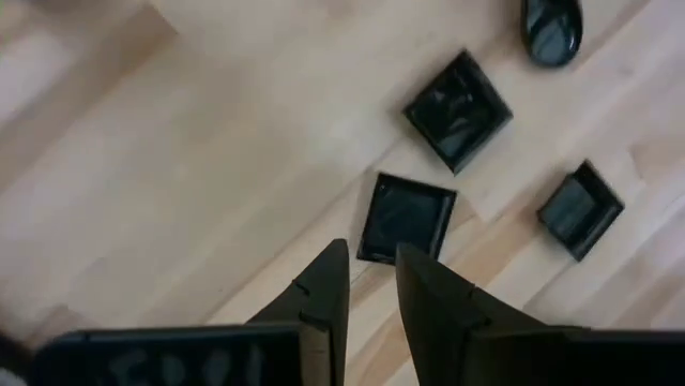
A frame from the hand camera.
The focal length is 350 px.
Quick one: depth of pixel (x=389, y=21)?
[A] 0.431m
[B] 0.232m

[B]

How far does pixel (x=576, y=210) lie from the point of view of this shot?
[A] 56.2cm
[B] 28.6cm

[B]

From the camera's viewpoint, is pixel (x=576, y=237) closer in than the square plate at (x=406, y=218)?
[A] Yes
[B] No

[B]

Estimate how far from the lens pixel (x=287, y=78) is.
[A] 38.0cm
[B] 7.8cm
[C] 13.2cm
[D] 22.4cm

[D]

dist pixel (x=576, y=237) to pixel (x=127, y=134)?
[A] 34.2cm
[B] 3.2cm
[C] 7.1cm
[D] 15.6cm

[A]

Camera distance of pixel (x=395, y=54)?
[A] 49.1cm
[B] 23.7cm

[B]

